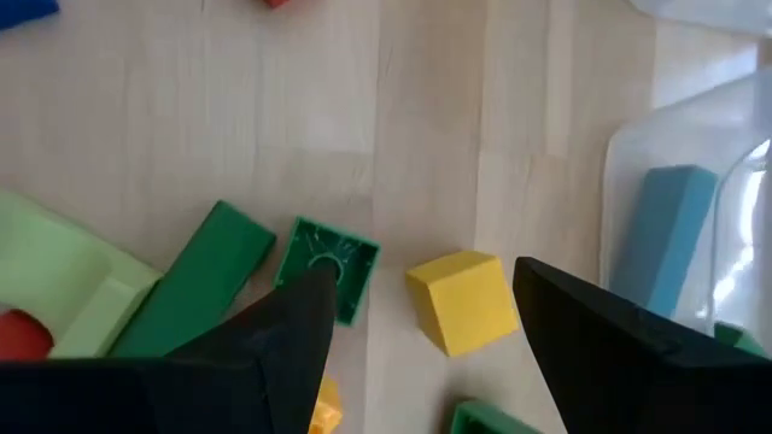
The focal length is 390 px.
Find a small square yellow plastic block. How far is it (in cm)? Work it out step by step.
Location: (456, 285)
Endpoints: (447, 255), (478, 347)
Span in pixels = sqrt((478 - 447)^2 + (347 - 255)^2) = 97 px
Real span: about 3.8 cm
Depth = focal length * real span / span in pixels = 390 * 3.8 / 97 = 15.3 cm
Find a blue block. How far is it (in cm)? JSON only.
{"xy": [679, 186], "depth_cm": 17.2}
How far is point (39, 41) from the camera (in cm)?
13.5
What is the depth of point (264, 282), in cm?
15.5
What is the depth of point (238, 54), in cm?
15.1
